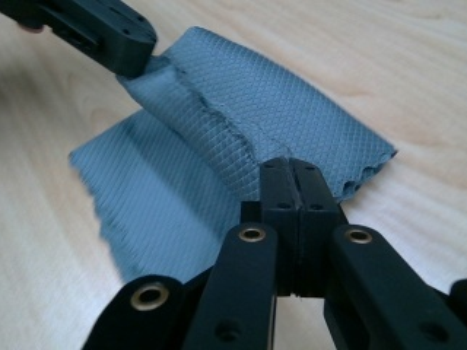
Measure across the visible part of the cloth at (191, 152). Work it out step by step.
Actual size: about 12.2 cm
Edge pixels: (96, 202), (314, 90)
Size in the image = sqrt((314 - 96)^2 + (202 - 90)^2) = 245 px
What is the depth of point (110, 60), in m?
0.140
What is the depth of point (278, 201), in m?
0.076
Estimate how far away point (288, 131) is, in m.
0.135
